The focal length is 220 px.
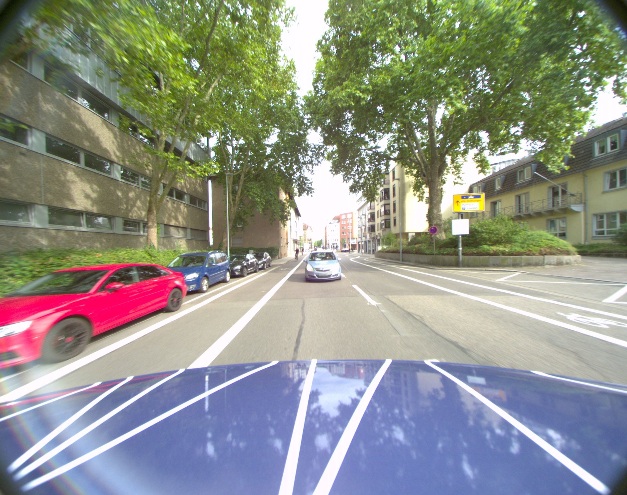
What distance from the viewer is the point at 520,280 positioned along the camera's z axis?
34.6ft

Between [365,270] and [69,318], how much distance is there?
48.3 feet

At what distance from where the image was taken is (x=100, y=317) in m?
3.99

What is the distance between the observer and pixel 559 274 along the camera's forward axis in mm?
11353

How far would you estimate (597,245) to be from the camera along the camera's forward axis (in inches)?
655

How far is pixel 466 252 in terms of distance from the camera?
15297mm

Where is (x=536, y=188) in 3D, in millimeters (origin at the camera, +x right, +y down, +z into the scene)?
(23309, -6410, 23103)

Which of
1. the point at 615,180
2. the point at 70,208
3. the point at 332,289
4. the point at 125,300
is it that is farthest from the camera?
the point at 615,180

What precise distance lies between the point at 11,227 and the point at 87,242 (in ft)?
10.5

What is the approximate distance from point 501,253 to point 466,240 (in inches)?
89.3

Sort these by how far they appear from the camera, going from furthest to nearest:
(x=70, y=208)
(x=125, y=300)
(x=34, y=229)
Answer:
(x=70, y=208) > (x=34, y=229) > (x=125, y=300)

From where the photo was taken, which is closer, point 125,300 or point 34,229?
point 125,300

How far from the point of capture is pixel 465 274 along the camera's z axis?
529 inches

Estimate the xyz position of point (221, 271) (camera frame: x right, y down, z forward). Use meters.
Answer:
(-4.45, 1.00, 10.48)

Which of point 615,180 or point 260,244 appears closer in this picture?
point 615,180

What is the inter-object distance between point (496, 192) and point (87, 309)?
124 ft

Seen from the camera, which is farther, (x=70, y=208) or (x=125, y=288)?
(x=70, y=208)

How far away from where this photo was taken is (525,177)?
24547 mm

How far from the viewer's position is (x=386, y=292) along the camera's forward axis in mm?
8210

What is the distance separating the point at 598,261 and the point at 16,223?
33.2m

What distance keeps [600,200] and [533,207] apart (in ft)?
17.9

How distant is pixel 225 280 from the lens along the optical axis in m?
10.9

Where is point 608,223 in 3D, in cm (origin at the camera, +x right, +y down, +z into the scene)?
(2409, -218, 1808)
